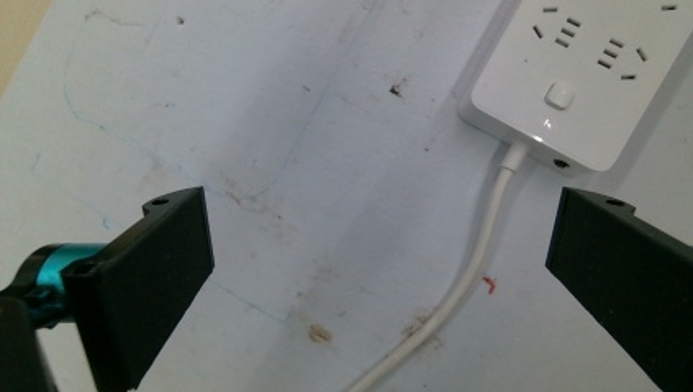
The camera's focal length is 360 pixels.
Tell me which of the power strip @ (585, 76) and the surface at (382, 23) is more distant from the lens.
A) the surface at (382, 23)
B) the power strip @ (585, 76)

A

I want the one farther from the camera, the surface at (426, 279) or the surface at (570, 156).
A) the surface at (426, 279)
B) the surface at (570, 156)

A

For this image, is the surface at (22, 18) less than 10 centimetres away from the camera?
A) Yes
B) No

B

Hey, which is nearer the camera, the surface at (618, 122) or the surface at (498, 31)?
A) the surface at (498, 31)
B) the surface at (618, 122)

B

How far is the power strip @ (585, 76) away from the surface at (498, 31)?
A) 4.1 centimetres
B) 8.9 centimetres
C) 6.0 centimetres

C

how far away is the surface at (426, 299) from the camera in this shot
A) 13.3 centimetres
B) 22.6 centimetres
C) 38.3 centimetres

B

